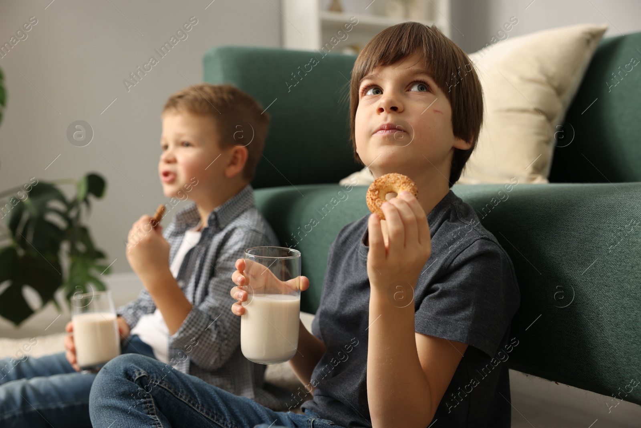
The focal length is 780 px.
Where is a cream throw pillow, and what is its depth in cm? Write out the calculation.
Location: (523, 102)
Edge pixels: (463, 183), (583, 23)
Apparent size = sqrt((583 - 463)^2 + (183 - 23)^2) = 200 px
Physical size ≈ 37.2 cm
Depth = focal length * physical size / apparent size = 780 * 37.2 / 200 = 145.1 cm
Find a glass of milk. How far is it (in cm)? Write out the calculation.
Location: (271, 304)
Edge pixels: (267, 363), (274, 246)
Apparent size = sqrt((274 - 267)^2 + (363 - 246)^2) = 117 px
Physical size ≈ 14.7 cm
Depth = focal length * physical size / apparent size = 780 * 14.7 / 117 = 98.0 cm
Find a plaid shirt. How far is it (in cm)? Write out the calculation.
Location: (213, 298)
Edge pixels: (213, 209), (213, 384)
Apparent size = 384 - 209 = 175 px
Physical size ≈ 29.3 cm
Depth = focal length * physical size / apparent size = 780 * 29.3 / 175 = 130.6 cm
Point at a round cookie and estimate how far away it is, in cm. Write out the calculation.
Location: (387, 188)
Edge pixels: (367, 202), (410, 177)
Apparent size = sqrt((410 - 367)^2 + (202 - 177)^2) = 50 px
Physical size ≈ 5.6 cm
Depth = focal length * physical size / apparent size = 780 * 5.6 / 50 = 87.4 cm
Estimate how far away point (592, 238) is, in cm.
91.9
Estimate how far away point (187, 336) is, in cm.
120.4
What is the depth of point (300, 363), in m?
1.10
